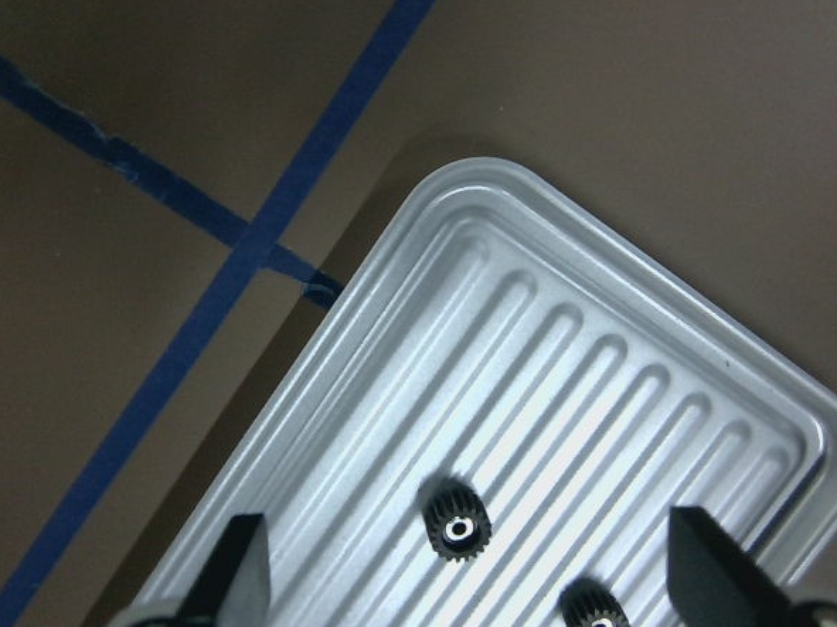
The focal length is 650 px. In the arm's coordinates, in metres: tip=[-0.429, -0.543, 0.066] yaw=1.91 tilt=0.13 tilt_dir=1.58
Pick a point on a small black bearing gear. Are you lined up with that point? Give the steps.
Small black bearing gear: at (458, 524)
Where the gripper would land: (428, 436)
Error right in the picture ≈ 0.010 m
Error up in the picture ≈ -0.031 m
Picture right, in the arm's axes = (cos(yaw), sin(yaw)) = (cos(1.91), sin(1.91)) = (-0.333, 0.943)
Picture up, in the arm's axes = (-sin(yaw), cos(yaw)) = (-0.943, -0.333)
Move = error right × picture right + error up × picture up = 0.010 × (-0.333, 0.943) + (-0.031) × (-0.943, -0.333) = (0.026, 0.020) m
Goal = tip + move = (-0.429, -0.543) + (0.026, 0.020) = (-0.403, -0.523) m
Length of the move = √(0.026² + 0.020²) = 0.033 m
Lined up (within 0.02 m)? 0.033 ≥ 0.02, so no
